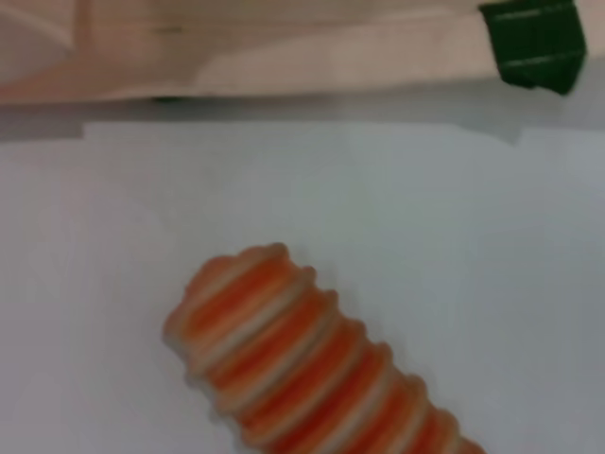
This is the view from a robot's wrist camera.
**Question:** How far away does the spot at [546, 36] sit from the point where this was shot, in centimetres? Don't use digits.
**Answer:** Twenty-three centimetres.

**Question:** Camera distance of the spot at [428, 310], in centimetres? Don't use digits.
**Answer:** Twenty-five centimetres.

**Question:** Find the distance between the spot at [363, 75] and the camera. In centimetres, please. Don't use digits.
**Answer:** Twenty-three centimetres.

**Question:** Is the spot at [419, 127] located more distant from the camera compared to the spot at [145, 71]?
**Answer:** Yes.

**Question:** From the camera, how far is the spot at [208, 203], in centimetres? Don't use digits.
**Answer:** Twenty-four centimetres.

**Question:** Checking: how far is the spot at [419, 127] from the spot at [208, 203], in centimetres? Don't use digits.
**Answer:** Ten centimetres.

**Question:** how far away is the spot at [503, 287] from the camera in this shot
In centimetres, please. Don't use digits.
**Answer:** Twenty-six centimetres.

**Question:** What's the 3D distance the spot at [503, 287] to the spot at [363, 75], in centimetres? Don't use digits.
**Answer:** Eleven centimetres.

